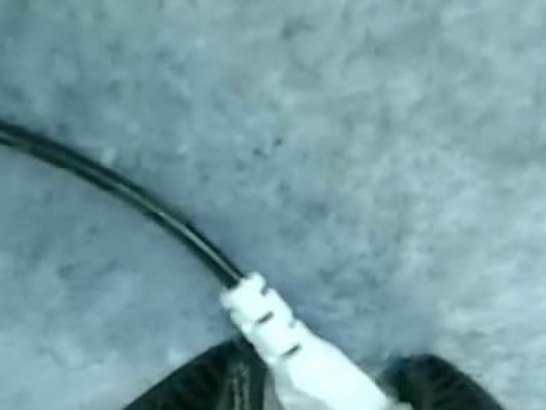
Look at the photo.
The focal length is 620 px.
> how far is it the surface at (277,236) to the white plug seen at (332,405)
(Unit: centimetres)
The distance is about 3.3 centimetres.
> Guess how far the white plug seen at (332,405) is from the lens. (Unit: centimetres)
Depth: 11.2 centimetres.
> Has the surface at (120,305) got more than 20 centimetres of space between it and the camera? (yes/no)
No.
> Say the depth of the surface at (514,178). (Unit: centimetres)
I'd estimate 11.2 centimetres.
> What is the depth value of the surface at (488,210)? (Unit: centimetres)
It's roughly 11.5 centimetres from the lens.
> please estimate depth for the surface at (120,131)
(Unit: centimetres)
11.1 centimetres from the camera.
